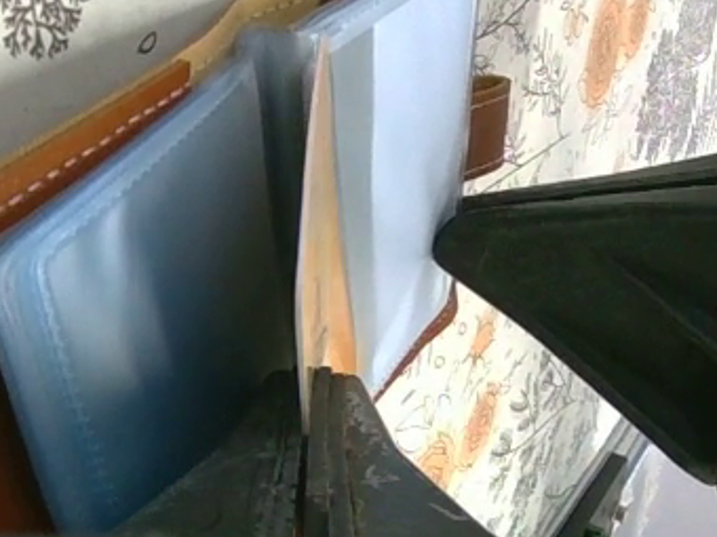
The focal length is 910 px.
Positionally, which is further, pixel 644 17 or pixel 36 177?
pixel 644 17

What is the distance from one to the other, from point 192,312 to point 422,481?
0.040 metres

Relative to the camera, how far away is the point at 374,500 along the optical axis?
8.8 centimetres

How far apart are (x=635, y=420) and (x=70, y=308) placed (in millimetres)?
145

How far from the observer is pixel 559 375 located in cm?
38.9

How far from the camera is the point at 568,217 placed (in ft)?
0.634

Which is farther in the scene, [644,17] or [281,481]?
[644,17]

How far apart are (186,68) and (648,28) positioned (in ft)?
0.997

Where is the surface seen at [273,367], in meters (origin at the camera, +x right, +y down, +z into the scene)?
(-0.014, 0.016, 0.147)

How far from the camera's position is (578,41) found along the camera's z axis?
0.978 ft

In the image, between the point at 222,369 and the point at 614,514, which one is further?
the point at 614,514

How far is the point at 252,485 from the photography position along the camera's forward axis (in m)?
0.092

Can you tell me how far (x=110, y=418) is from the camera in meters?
0.101

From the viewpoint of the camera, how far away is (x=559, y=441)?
1.388ft

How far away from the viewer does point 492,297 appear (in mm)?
207

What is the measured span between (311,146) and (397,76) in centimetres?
4.0

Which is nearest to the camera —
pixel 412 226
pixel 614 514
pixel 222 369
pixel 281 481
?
pixel 281 481

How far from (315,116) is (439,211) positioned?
7.8 centimetres

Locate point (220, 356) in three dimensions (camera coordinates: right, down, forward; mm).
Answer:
(-20, 12, 127)

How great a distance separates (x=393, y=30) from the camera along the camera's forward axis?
0.521 ft

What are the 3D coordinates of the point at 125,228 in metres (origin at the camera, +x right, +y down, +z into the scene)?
(-0.026, -0.004, 0.101)

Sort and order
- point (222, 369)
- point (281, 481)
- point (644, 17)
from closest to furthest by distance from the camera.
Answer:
point (281, 481), point (222, 369), point (644, 17)
